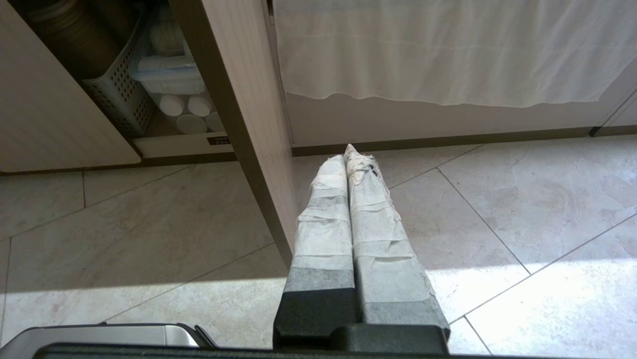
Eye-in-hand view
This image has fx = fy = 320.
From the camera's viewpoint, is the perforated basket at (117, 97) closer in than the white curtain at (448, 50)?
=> No
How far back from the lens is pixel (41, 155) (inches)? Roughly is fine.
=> About 33 inches
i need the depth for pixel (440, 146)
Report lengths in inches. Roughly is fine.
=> About 36 inches
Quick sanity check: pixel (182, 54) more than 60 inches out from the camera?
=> No
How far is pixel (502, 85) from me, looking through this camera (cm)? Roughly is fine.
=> About 70 centimetres
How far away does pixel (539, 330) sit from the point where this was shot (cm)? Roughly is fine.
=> About 64 centimetres
